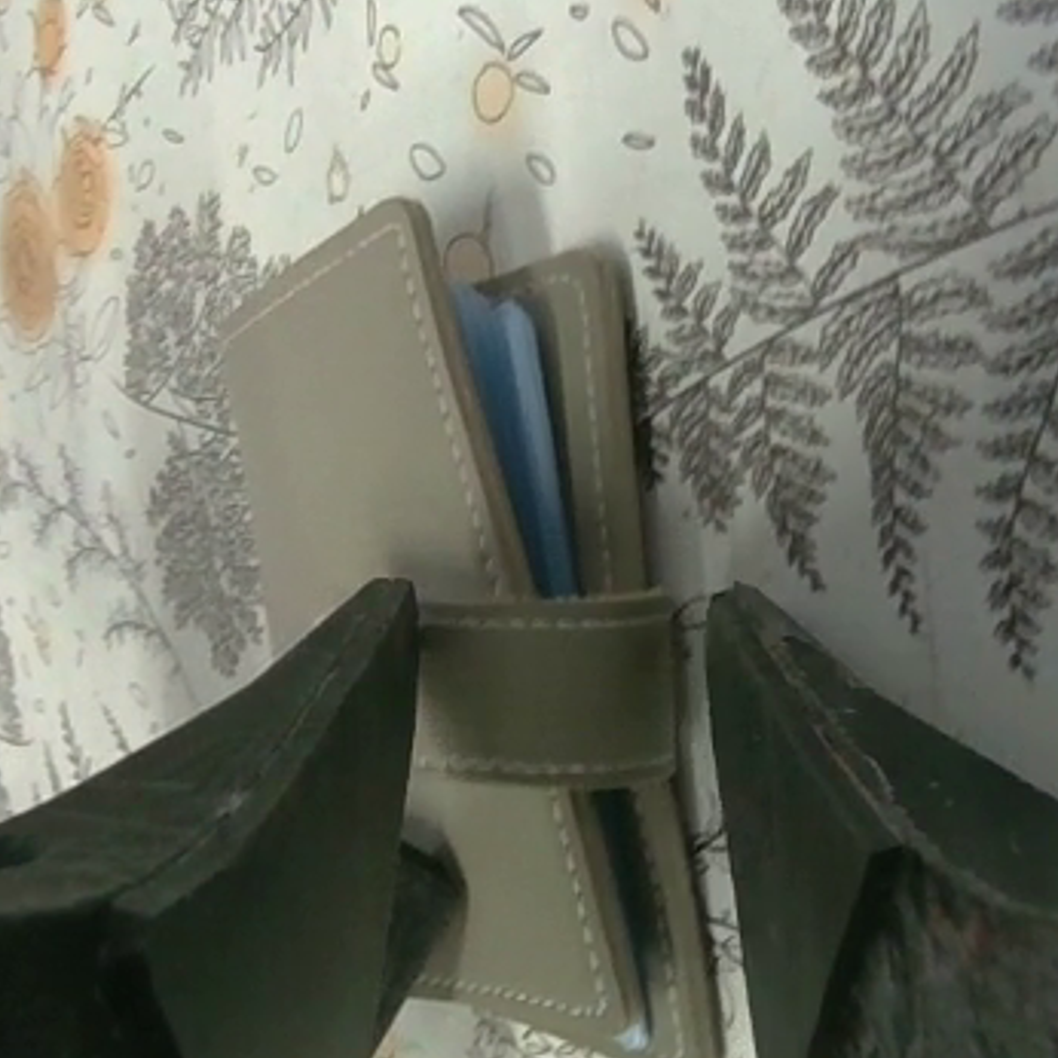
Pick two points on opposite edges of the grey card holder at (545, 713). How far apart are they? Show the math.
Physical size ≈ 10.5 cm
Edges: (403, 203), (530, 1022)
Size in the image = √((530 − 403)² + (1022 − 203)²) = 829 px
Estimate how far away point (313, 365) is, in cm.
18.6
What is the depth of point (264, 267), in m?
0.228
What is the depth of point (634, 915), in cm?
16.0
